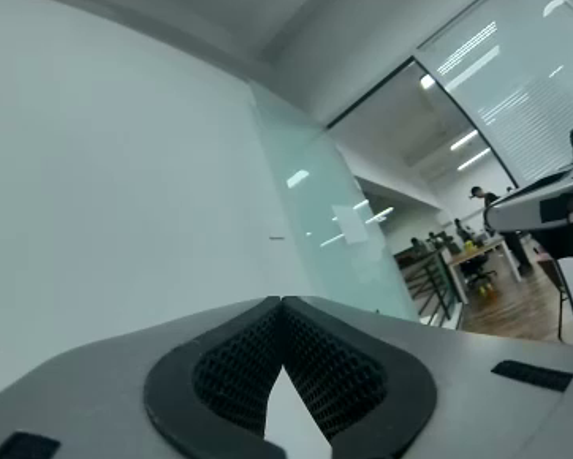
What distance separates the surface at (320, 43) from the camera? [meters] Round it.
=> Around 1.8 meters
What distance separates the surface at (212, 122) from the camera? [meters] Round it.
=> Around 1.0 meters
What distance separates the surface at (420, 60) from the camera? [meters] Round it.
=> Around 1.3 meters
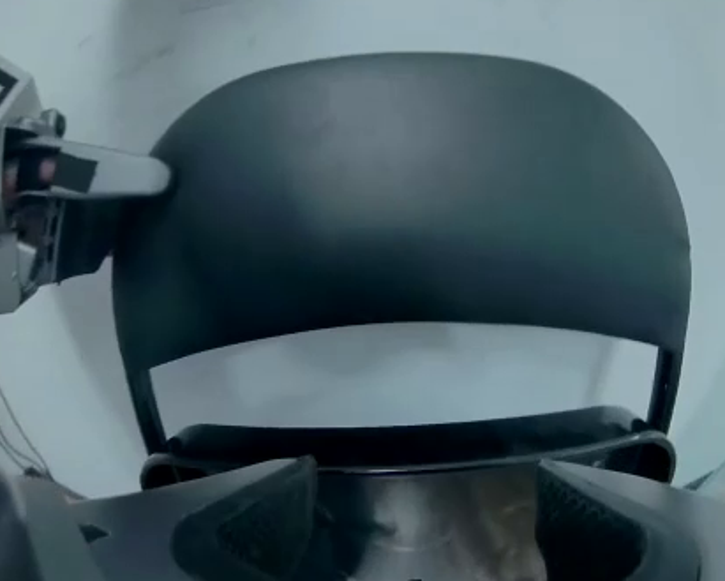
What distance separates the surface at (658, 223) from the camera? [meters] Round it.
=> Around 0.1 meters
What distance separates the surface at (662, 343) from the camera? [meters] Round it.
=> Around 0.1 meters
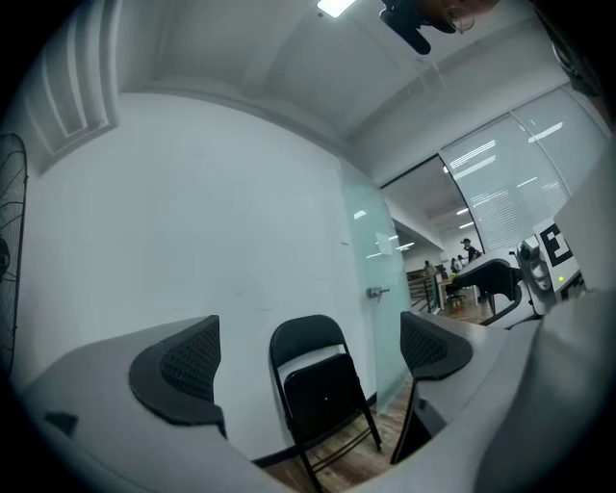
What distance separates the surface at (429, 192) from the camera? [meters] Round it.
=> Around 3.8 meters
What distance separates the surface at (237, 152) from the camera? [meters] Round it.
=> Around 0.8 meters
